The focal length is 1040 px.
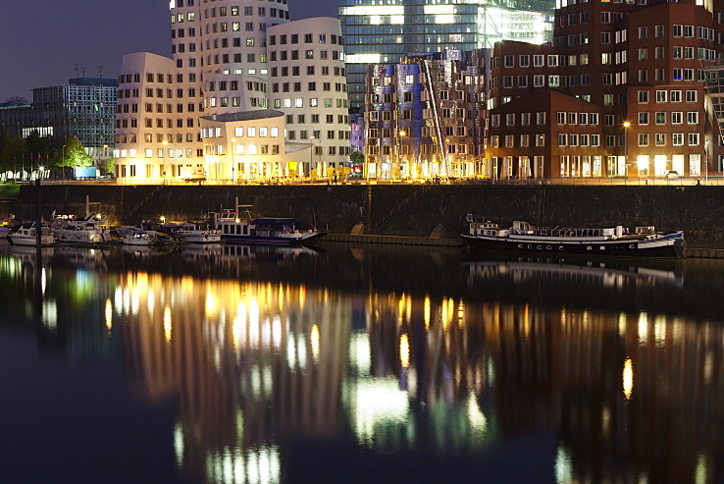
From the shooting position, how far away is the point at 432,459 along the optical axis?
32.3 meters

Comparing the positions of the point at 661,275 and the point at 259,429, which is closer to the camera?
the point at 259,429

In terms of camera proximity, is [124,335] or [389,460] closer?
[389,460]

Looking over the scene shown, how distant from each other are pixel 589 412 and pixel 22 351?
27700 mm

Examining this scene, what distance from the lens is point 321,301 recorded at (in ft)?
213

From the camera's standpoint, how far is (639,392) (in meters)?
40.5

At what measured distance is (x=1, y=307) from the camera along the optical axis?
64.0 m

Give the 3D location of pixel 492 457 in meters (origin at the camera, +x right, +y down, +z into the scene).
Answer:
(4.09, 6.71, 32.70)

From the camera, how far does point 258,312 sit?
200ft

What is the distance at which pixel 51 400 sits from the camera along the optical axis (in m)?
40.4

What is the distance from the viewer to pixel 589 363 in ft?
149

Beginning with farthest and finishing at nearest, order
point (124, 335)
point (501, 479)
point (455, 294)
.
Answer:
1. point (455, 294)
2. point (124, 335)
3. point (501, 479)

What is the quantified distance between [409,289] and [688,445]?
37.5 meters

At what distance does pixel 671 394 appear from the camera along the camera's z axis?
40.2m

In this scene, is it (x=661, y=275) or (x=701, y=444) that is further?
(x=661, y=275)

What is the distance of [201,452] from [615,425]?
1401 cm

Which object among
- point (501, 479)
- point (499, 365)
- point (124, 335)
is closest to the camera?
point (501, 479)

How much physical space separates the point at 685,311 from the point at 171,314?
29296 millimetres

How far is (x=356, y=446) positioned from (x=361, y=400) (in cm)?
621

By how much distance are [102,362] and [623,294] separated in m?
34.0

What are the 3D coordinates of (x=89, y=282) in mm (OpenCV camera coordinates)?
(-20419, 3021, 77624)

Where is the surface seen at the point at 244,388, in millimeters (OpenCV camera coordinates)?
(-4692, 5847, 41605)

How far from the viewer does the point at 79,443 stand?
113ft
